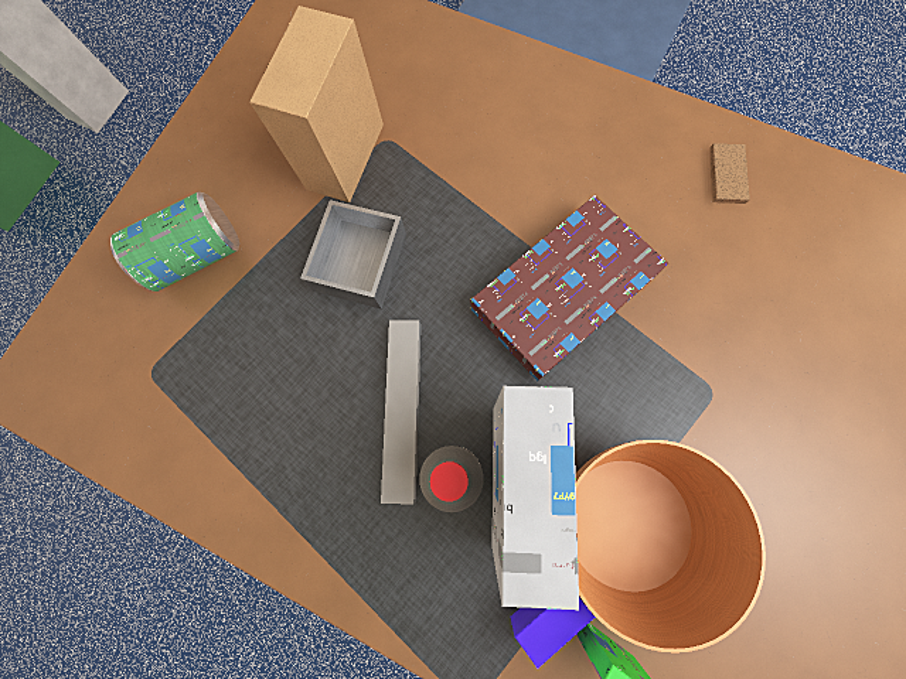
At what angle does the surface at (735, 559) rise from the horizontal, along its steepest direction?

Approximately 82°.

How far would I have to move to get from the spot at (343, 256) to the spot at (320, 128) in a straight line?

Approximately 6 inches.

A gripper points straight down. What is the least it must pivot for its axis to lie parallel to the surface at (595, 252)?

Approximately 90°.

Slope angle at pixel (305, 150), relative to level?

Approximately 90°.

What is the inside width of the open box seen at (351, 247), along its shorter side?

Approximately 3 inches.

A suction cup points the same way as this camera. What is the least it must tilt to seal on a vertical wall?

Approximately 76°.

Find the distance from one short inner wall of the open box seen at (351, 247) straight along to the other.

Approximately 3 inches.

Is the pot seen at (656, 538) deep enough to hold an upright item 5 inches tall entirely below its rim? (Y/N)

N.

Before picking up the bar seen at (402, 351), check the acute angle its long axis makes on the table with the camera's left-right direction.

Approximately 89°.

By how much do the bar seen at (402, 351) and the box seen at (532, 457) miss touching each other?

Approximately 3 inches.

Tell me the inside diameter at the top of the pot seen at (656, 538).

Approximately 6 inches.

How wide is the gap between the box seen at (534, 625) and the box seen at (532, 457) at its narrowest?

Approximately 1 inch.

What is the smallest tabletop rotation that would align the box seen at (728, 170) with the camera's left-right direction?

Approximately 86°.

